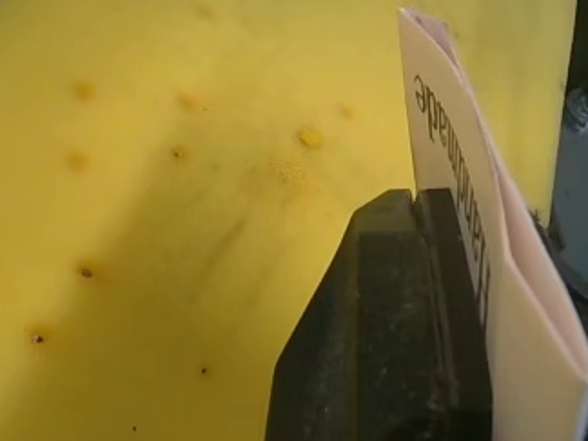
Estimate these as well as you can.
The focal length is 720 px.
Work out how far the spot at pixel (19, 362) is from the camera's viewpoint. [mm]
It's roughly 118 millimeters from the lens.

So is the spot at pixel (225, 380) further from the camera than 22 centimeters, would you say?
No

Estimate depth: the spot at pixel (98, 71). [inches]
Looks like 6 inches.

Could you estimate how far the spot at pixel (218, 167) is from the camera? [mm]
Maybe 158 millimeters.

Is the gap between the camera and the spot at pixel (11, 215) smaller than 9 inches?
Yes

